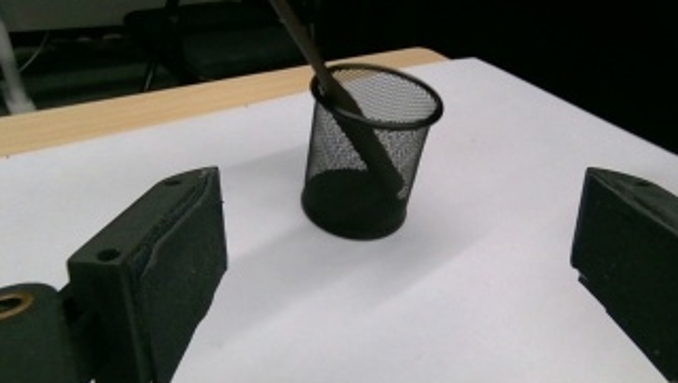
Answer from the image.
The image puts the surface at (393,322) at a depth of 280 mm.
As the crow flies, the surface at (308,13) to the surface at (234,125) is 955 mm.
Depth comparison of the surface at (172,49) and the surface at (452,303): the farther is the surface at (172,49).
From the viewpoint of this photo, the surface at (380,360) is 258 mm away.
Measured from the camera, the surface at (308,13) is 1286 mm away.
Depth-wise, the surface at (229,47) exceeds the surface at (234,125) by 693 mm.
